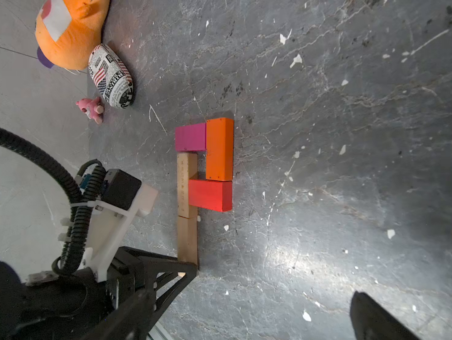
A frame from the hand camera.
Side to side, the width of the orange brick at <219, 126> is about 1.2in.
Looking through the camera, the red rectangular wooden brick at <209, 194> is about 8.9in away.
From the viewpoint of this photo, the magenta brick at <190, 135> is 9.5in away.
